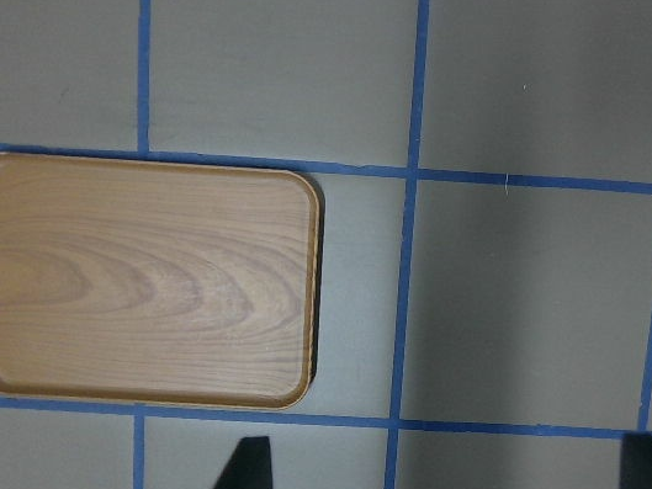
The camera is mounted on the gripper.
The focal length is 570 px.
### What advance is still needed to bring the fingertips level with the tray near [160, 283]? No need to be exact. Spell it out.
Thirty-six centimetres.

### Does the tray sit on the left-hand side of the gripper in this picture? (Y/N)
Y.

